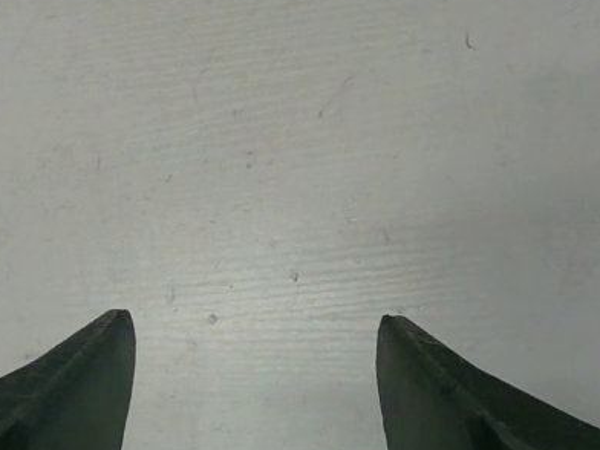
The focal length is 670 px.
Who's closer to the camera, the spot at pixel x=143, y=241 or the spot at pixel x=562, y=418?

the spot at pixel x=562, y=418

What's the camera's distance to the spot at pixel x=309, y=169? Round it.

11 inches

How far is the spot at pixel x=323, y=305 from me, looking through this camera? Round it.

10 inches

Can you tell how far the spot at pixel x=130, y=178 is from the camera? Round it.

11 inches

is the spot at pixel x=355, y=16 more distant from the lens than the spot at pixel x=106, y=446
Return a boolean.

true

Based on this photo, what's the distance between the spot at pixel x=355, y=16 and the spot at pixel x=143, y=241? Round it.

5 inches

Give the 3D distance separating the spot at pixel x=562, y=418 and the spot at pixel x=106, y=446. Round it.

3 inches

